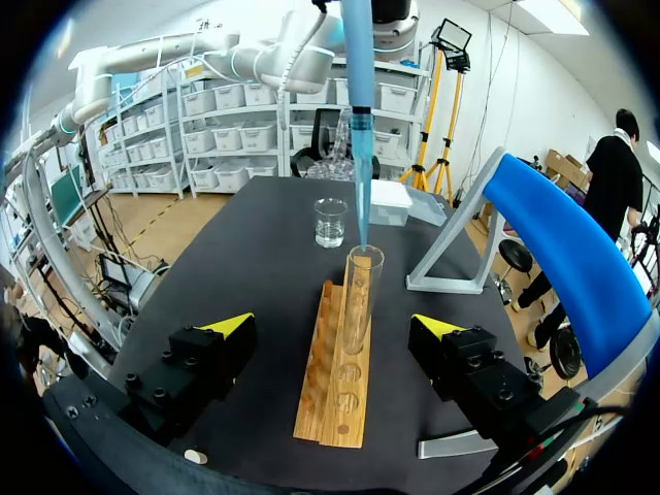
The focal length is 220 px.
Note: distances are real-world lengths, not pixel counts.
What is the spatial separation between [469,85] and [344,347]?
2592 millimetres

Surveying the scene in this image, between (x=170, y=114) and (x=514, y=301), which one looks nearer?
(x=514, y=301)

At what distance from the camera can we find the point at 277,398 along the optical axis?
212 mm

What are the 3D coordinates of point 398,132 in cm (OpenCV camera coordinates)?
(54.8, -92.5, 163.7)

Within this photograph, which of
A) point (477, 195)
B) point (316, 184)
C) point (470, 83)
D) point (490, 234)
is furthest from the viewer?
point (470, 83)

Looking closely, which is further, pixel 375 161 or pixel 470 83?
pixel 470 83

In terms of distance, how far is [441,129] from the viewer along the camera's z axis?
1862 millimetres

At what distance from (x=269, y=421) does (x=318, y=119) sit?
1.62 m

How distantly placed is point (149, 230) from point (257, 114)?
1649 millimetres

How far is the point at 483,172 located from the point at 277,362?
37.4 cm

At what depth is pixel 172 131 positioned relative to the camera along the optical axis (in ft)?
5.69

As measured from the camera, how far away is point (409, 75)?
5.070 feet

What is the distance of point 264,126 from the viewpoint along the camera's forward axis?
1656 millimetres

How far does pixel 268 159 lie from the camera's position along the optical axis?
204.5 cm

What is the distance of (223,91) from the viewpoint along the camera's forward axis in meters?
1.41

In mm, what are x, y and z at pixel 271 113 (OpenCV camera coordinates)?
(-630, -1282, 1866)

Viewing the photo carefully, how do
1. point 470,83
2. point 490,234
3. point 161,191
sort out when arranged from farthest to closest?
1. point 161,191
2. point 470,83
3. point 490,234

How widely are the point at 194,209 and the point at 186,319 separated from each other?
82.71 inches

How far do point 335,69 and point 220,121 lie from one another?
56.21 inches

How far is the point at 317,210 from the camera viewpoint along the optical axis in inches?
15.71

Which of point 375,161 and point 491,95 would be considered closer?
point 375,161

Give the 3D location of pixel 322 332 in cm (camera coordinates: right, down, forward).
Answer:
(-1.7, 12.6, 28.2)

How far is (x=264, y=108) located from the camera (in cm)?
153.3
